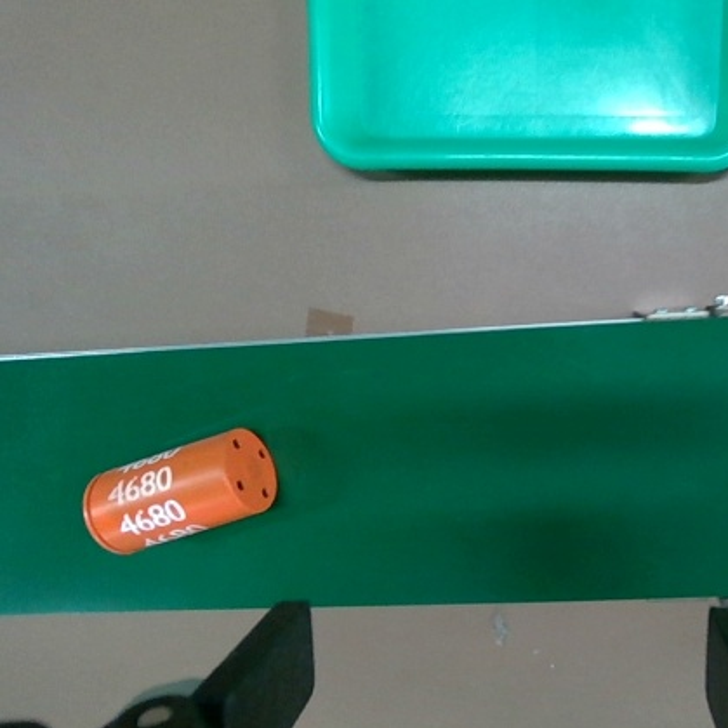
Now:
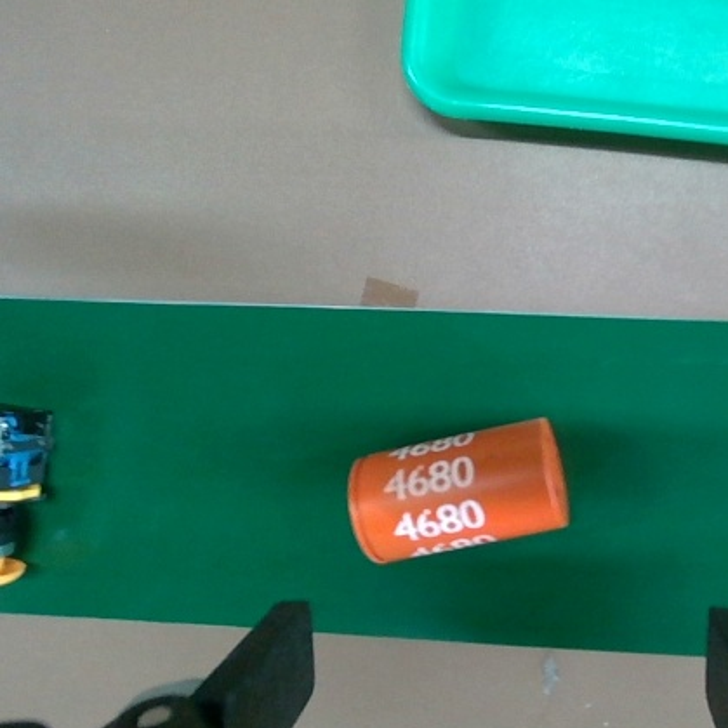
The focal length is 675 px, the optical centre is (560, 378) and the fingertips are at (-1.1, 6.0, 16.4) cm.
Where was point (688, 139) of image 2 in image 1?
[562, 168]
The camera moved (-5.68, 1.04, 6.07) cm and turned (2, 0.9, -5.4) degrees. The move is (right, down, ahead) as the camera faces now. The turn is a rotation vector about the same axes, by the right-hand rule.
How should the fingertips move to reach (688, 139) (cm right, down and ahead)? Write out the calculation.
Match in image 1: (562, 168)
Lens distortion: small
Corrected for the turn = (562, 168) rotated by (-2, -0.9, 5.4) degrees = (570, 194)
Disparity in x = 570 − 688 = -118 px
Pixels from centre = 570 − 560 = 10 px
Depth = (focal length × move right − pixels from centre × move ahead) ÷ disparity = (675 × (-5.68) − 10 × 6.07) ÷ (-118) = (-3834 − 60.7) ÷ (-118) = -3894.7 ÷ (-118) = 33.0 cm
Right of the camera = (x − centre x) × depth ÷ focal length = (688 − 560) × 33.0 ÷ 675 = 6.3 cm
Down from the camera = (y − centre y) × depth ÷ focal length = (139 − 378) × 33.0 ÷ 675 = -11.7 cm
From the fingertips = (right, down, depth) − fingertips = (6.3, -11.7, 33.0) − (-1.1, 6.0, 16.4) = (7.4, -17.7, 16.6) cm
Would closing now pinch that exact spot? no
